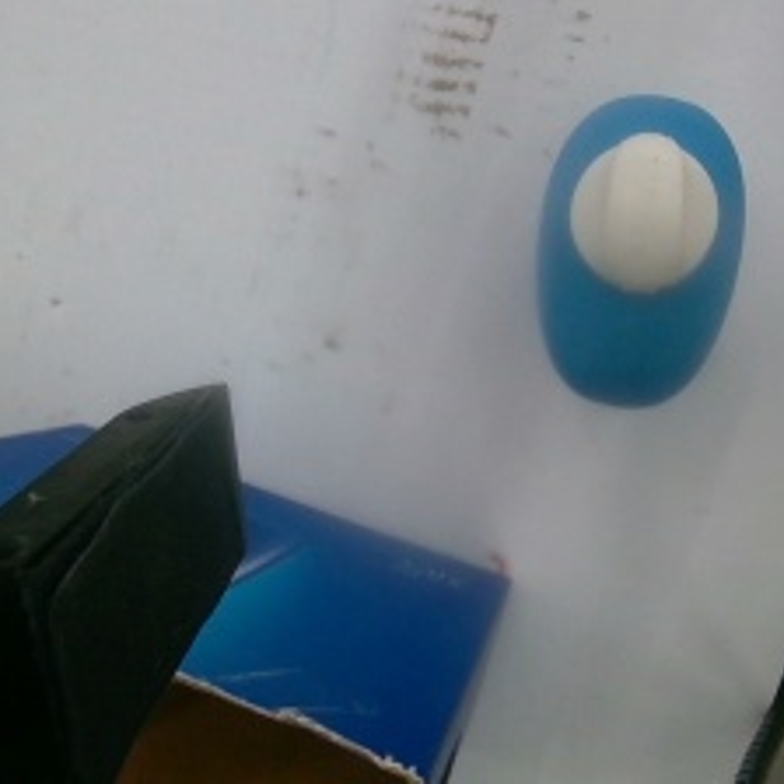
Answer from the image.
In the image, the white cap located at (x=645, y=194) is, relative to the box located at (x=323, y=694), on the right.
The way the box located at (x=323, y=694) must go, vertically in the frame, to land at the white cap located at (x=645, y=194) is up.
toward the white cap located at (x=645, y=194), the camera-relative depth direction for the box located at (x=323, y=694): closer
